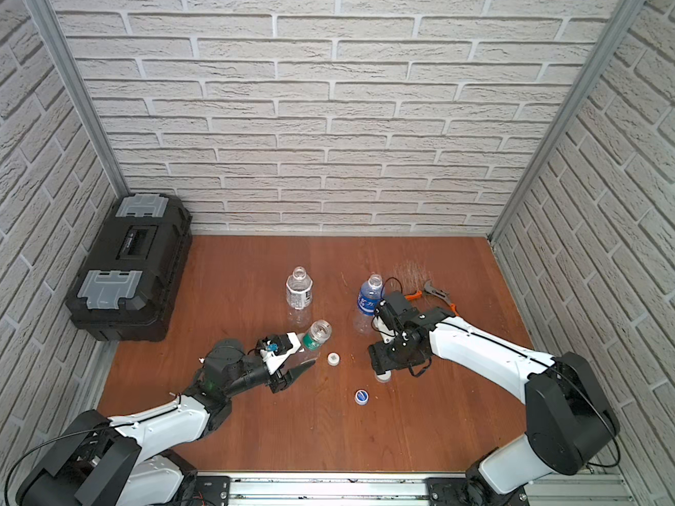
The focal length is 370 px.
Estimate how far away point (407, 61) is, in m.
0.851
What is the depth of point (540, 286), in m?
1.042
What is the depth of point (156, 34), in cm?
81.1
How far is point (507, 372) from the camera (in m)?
0.506
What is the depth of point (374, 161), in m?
1.066
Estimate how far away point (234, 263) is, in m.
1.153
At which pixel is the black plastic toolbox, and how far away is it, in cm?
(126, 286), 86.9 cm
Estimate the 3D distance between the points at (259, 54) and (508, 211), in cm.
86.8
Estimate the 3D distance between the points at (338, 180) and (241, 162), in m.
0.293
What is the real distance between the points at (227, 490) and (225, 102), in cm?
88.9
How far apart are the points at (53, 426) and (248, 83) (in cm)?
91.4
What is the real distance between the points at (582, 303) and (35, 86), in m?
1.310
